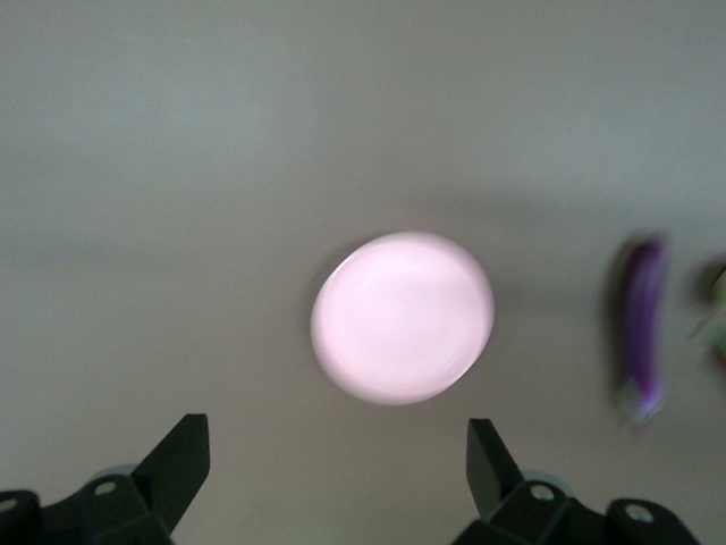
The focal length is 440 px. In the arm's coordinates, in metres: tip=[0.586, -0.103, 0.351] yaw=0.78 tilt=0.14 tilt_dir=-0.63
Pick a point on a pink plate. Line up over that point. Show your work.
Pink plate: at (404, 311)
Where the gripper would land: (350, 266)
Offset right in the picture ≈ 0.062 m
Offset up in the picture ≈ -0.057 m
Picture right, in the arm's axes = (cos(yaw), sin(yaw)) = (cos(0.78), sin(0.78)) = (0.711, 0.703)
Picture up, in the arm's axes = (-sin(yaw), cos(yaw)) = (-0.703, 0.711)
Move = offset right · picture right + offset up · picture up = 0.062 · (0.711, 0.703) + (-0.057) · (-0.703, 0.711) = (0.084, 0.003) m
New position = tip + move = (0.586, -0.103) + (0.084, 0.003) = (0.670, -0.100) m
Distance to move = √(0.084² + 0.003²) = 0.084 m
Lined up to begin with (within 0.02 m)? 0.084 ≥ 0.02, so no
